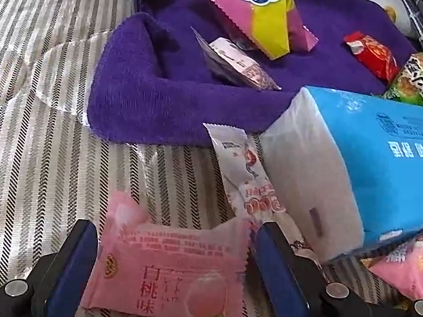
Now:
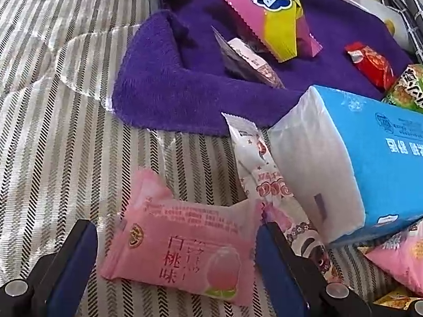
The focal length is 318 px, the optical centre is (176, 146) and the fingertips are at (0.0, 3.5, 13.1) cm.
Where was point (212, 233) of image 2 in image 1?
[193, 259]
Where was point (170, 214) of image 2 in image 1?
[145, 242]
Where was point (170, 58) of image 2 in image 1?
[146, 66]
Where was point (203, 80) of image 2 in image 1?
[182, 88]
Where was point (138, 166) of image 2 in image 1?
[117, 186]
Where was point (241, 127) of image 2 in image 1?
[226, 138]
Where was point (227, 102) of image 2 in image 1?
[210, 111]
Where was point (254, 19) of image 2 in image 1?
[240, 15]
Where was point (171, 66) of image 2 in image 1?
[147, 75]
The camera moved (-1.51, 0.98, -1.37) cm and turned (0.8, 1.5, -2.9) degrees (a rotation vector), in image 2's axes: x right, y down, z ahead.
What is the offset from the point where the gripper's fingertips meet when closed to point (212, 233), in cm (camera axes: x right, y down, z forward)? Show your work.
Match in image 1: (193, 259)
Lens distortion: small
Without the rotation = (193, 259) rotated by (-0.8, -1.5, 2.9) degrees = (179, 264)
Parallax in x = 179 − 212 = -33 px
Pixels from centre = 179 − 176 = 3 px
Depth = (focal length × move right − pixels from centre × move ahead) ÷ parallax = (318 × (-1.51) − 3 × (-1.37)) ÷ (-33) = (-480.18 − (-4.11)) ÷ (-33) = -476.07 ÷ (-33) = 14.4 cm
Right of the camera ≈ 1.7 cm
Down from the camera ≈ 4.1 cm
Offset = (right, down, depth) − fingertips = (1.7, 4.1, 14.4) − (0.0, 3.5, 13.1) = (1.7, 0.6, 1.3) cm
Between the fingers? maybe
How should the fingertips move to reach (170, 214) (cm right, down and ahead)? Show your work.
Match in image 1: (145, 242)
Lens distortion: small
Without the rotation = (145, 242) rotated by (-0.8, -1.5, 2.9) degrees = (131, 245)
Parallax in x = 131 − 170 = -39 px
Pixels from centre = 131 − 176 = -45 px
Depth = (focal length × move right − pixels from centre × move ahead) ÷ parallax = (318 × (-1.51) − (-45) × (-1.37)) ÷ (-39) = (-480.18 − 61.65) ÷ (-39) = -541.83 ÷ (-39) = 13.9 cm
Right of the camera = (x − centre x) × depth ÷ focal length = (170 − 176) × 13.9 ÷ 318 = -0.3 cm
Down from the camera = (y − centre y) × depth ÷ focal length = (214 − 146) × 13.9 ÷ 318 = 3.0 cm
Offset = (right, down, depth) − fingertips = (-0.3, 3.0, 13.9) − (0.0, 3.5, 13.1) = (-0.3, -0.5, 0.8) cm
Between the fingers? maybe
